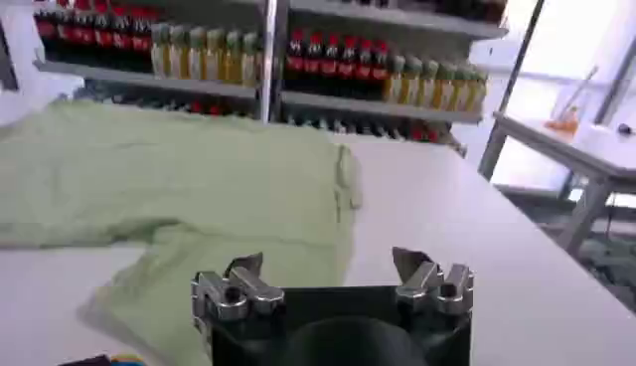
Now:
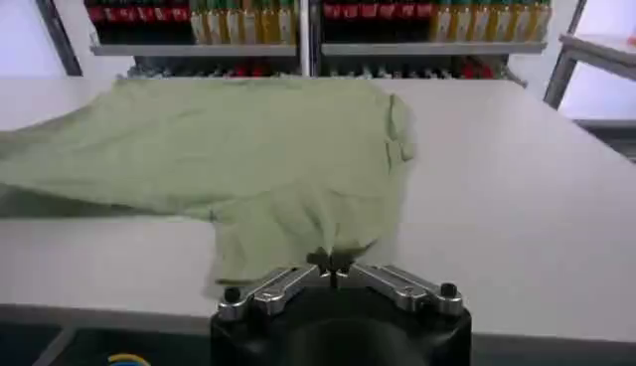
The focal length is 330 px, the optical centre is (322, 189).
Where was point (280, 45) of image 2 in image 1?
[241, 87]
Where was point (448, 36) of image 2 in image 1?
[399, 99]
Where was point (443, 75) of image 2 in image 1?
[394, 133]
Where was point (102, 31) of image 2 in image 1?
[51, 48]
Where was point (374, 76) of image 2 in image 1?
[329, 127]
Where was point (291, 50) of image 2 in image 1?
[251, 93]
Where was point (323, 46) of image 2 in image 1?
[283, 93]
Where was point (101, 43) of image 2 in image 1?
[48, 59]
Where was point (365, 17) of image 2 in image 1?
[325, 72]
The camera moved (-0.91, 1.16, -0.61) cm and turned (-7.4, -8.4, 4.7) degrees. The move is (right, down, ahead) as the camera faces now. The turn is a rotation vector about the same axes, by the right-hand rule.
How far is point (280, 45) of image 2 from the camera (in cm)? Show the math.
In image 1: (241, 87)
Lens distortion: small
Without the rotation = (241, 87) rotated by (7.4, 8.4, -4.7) degrees = (278, 47)
Shift in x = 278 - 280 = -2 px, too small to triangulate
Estimated depth ≈ 133.5 cm
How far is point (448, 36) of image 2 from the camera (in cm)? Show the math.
In image 1: (399, 99)
Lens distortion: small
Without the rotation = (399, 99) rotated by (7.4, 8.4, -4.7) degrees = (447, 37)
Shift in x = 447 - 448 = -1 px, too small to triangulate
Estimated depth ≈ 129.8 cm
